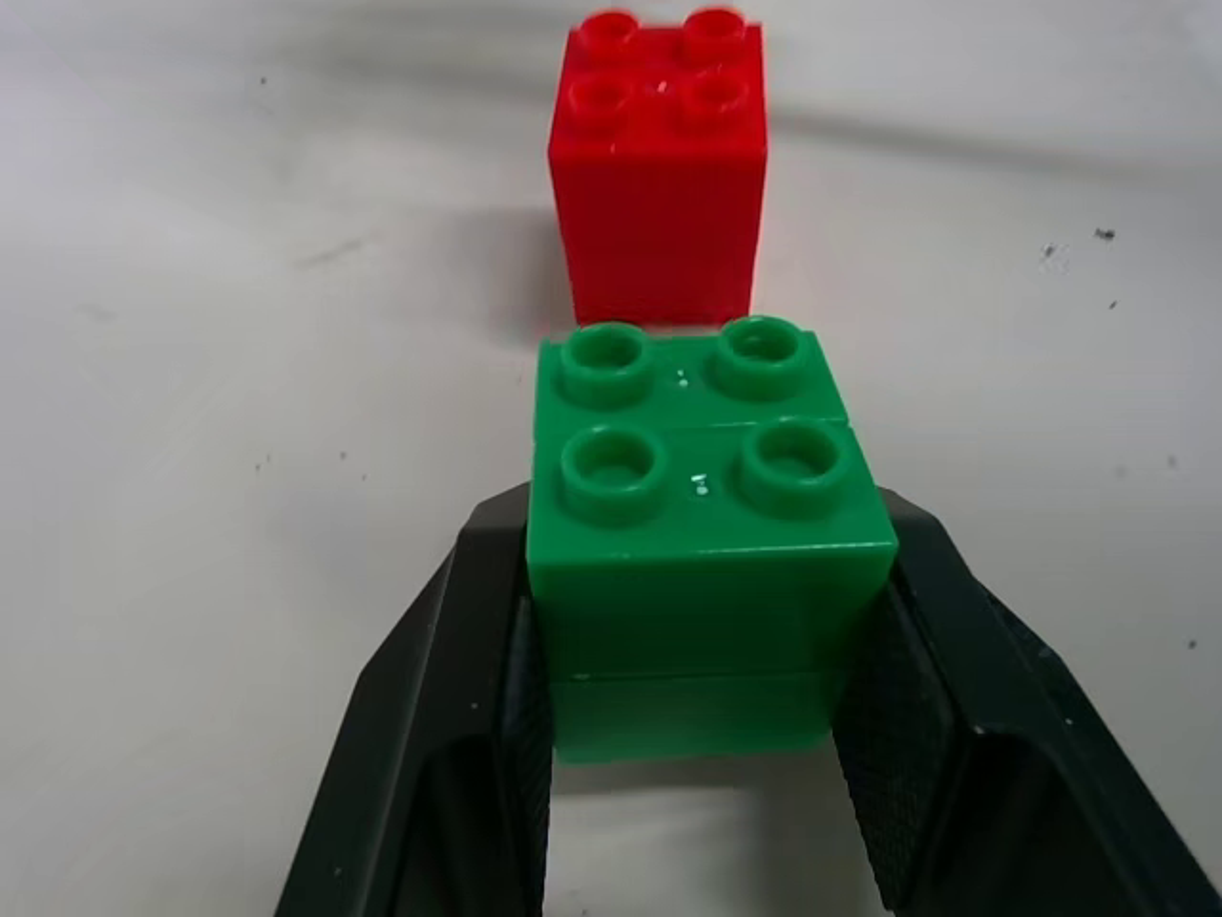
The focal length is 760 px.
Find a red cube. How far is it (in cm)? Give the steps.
Location: (659, 125)
Edge pixels: (550, 166), (764, 166)
Apparent span = 764 − 550 = 214 px
Real span ≈ 2.8 cm
Depth = focal length × real span / apparent span = 760 × 2.8 / 214 = 9.9 cm
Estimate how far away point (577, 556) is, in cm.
6.7
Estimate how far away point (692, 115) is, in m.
0.098
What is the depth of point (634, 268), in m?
0.114
